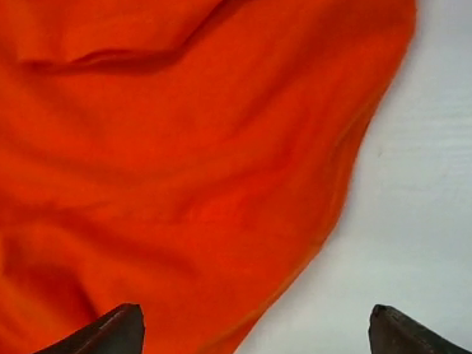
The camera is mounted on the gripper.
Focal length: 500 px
Input: What is the fingertip distance to the cloth at x=96, y=126 in centimetres?
Output: around 14.4 centimetres
